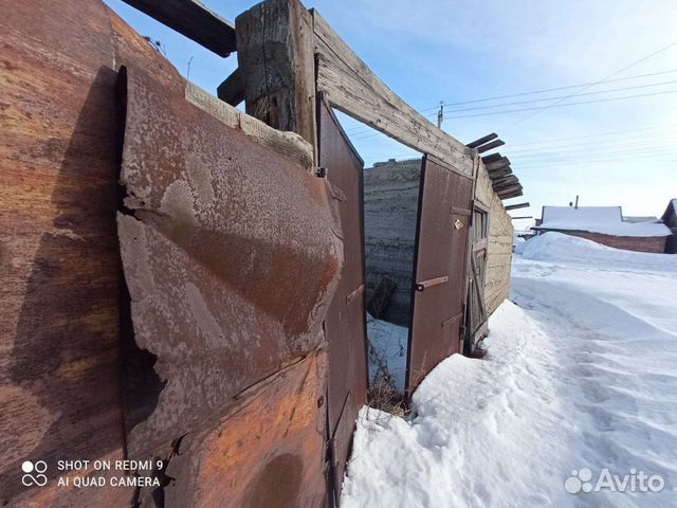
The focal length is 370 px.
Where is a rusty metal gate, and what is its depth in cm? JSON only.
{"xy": [344, 297], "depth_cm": 206.7}
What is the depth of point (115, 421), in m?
0.943
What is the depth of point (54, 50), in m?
0.850
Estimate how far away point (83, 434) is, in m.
0.903
